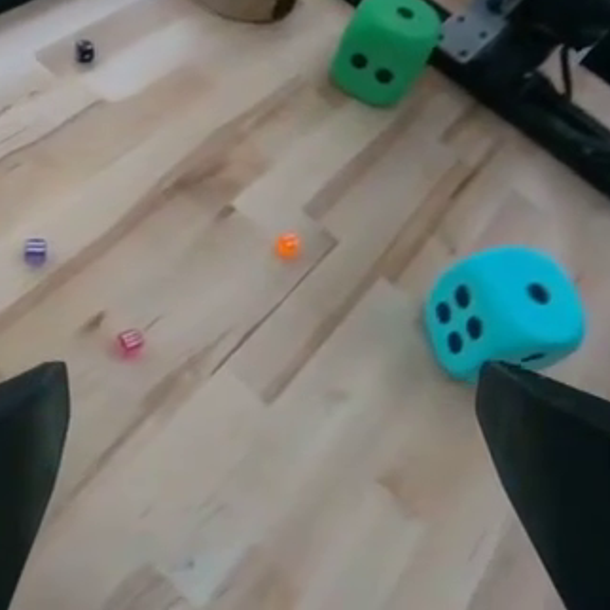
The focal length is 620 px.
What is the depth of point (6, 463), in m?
0.081
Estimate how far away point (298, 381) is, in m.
0.440
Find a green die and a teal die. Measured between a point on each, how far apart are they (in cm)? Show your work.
Green die: at (393, 33), depth ≈ 54.8 cm
Teal die: at (502, 307), depth ≈ 42.1 cm
Difference across the image ≈ 24.3 cm
Depth difference = 54.8 − 42.1 = 12.7 cm
Total distance = √(difference across the image² + depth difference²) = √(24.3² + 12.7²) = 27.4 cm
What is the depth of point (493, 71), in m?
0.632
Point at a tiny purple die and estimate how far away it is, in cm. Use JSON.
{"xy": [35, 245], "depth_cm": 42.8}
